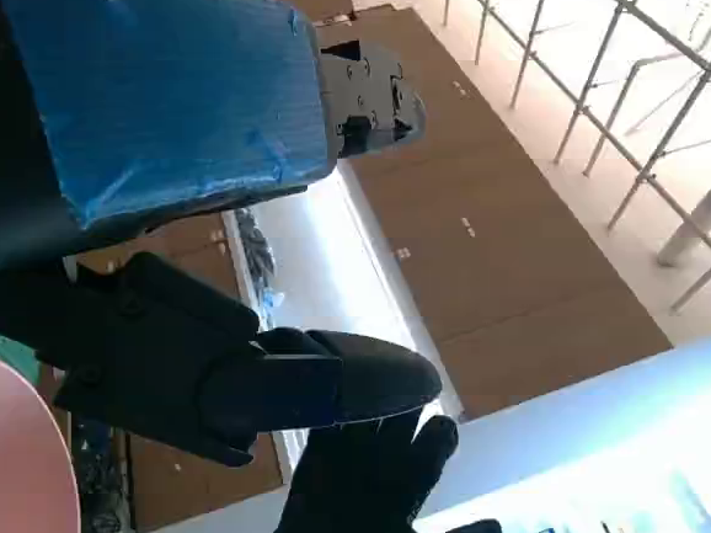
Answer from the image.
From the lens, the surface at (615,202) is about 2.37 m away.
Between the surface at (452,232) and the surface at (206,496), the one more in the foreground is the surface at (206,496).
From where the picture was taken, the surface at (305,302) is about 2.01 m away.
